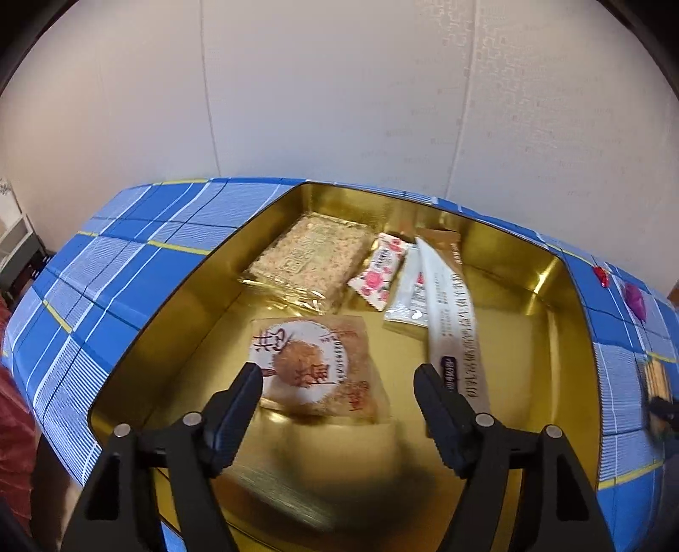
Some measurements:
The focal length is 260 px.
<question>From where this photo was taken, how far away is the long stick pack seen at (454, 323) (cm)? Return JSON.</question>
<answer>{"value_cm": 16.8}</answer>
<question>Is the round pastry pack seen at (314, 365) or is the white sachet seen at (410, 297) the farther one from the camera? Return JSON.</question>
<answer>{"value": "white sachet"}</answer>
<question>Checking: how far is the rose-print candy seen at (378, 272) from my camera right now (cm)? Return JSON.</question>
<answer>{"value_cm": 20.9}</answer>
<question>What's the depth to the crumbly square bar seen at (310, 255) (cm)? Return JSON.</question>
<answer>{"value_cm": 21.0}</answer>
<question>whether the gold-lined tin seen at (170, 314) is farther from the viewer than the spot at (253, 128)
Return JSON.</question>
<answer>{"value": false}</answer>
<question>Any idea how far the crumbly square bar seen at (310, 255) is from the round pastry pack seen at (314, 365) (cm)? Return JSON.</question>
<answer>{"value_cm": 9.8}</answer>
